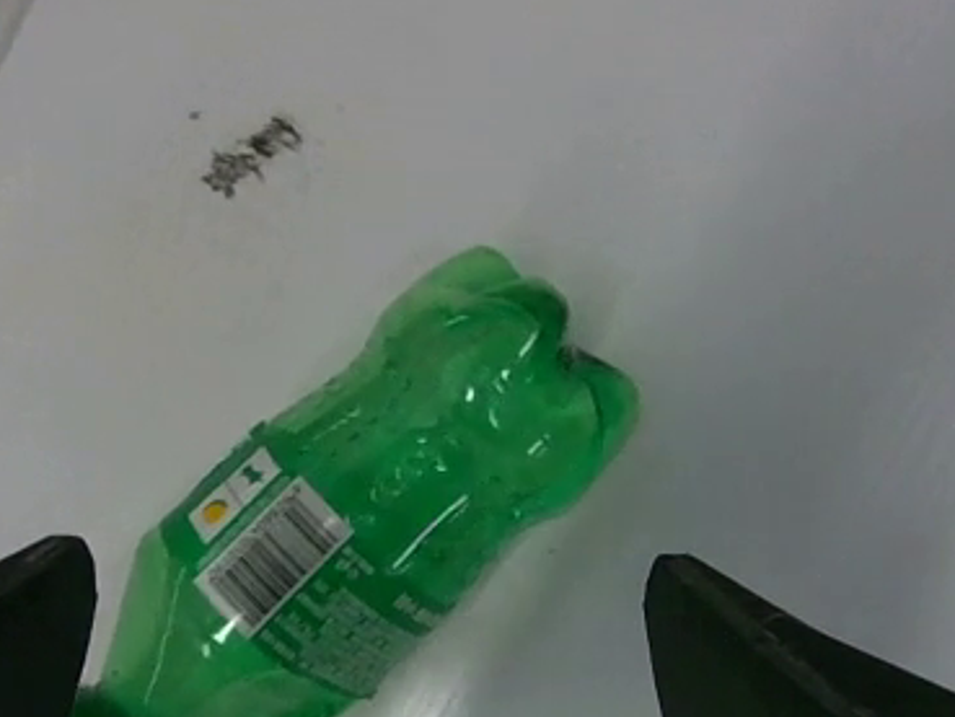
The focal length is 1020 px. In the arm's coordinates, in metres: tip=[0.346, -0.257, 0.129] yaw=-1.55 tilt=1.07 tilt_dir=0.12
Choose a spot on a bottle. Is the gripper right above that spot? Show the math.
Bottle: at (363, 508)
Going straight down, the gripper lands at: (436, 597)
Offset right in the image ≈ -0.012 m
Offset up in the image ≈ 0.017 m
Image right, in the arm's axes = (cos(yaw), sin(yaw)) = (cos(-1.55), sin(-1.55)) = (0.021, -1.000)
Image up, in the arm's axes = (-sin(yaw), cos(yaw)) = (1.000, 0.021)
Move = offset right * image right + offset up * image up = -0.012 * (0.021, -1.000) + 0.017 * (1.000, 0.021) = (0.017, 0.012) m
Goal = tip + move = (0.346, -0.257) + (0.017, 0.012) = (0.363, -0.245) m
Length of the move = sqrt(0.017^2 + 0.012^2) = 0.021 m
Lined up (within 0.02 m)? 0.021 >= 0.02, so no
